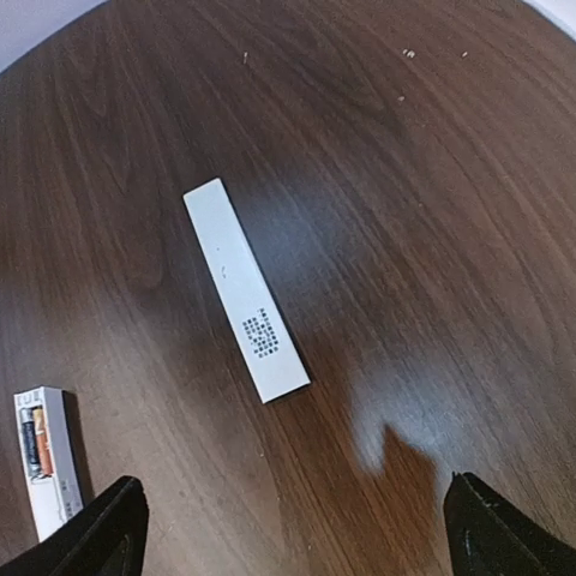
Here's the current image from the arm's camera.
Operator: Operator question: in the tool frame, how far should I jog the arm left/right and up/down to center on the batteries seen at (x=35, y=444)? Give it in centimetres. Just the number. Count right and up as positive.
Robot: (-16.6, -9.2)
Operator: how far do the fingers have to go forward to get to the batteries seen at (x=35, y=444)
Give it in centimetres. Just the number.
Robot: 9.1
